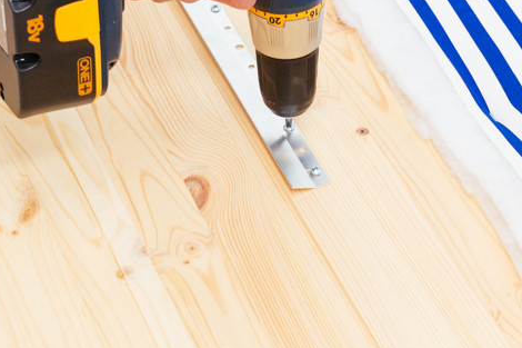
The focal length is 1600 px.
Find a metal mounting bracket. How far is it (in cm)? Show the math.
Position in the image: (250, 96)
Endpoints: (197, 2), (312, 187)
Size in pixels = sqrt((312 - 197)^2 + (187 - 2)^2) = 218 px
Physical size ≈ 16.3 cm
Distance = focal length * physical size / size in pixels = 1600 * 16.3 / 218 = 119.6 cm
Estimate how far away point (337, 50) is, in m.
1.248
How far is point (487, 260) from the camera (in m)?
1.105
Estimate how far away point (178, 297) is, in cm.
107.6
